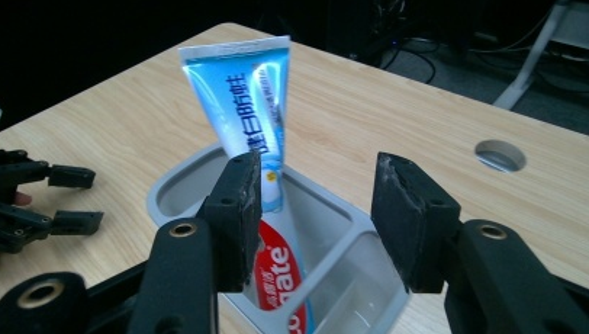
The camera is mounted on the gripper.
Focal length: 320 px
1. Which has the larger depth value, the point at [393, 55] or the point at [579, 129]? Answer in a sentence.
For the point at [393, 55] versus the point at [579, 129], the deeper object is the point at [393, 55].
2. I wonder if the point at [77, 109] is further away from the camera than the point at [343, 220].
Yes.
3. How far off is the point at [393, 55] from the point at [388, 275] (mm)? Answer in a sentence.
The segment joining the point at [388, 275] and the point at [393, 55] has a length of 1762 mm.
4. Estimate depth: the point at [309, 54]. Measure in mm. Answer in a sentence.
The camera sees the point at [309, 54] at a depth of 513 mm.
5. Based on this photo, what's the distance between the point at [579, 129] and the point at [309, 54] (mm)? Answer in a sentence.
distance from the point at [579, 129] to the point at [309, 54] is roughly 1343 mm
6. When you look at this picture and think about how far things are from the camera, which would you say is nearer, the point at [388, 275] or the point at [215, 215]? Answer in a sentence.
Of the point at [388, 275] and the point at [215, 215], nearest the camera position is the point at [215, 215].
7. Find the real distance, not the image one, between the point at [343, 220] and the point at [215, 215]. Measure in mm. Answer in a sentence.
The point at [343, 220] and the point at [215, 215] sit about 111 mm from each other.
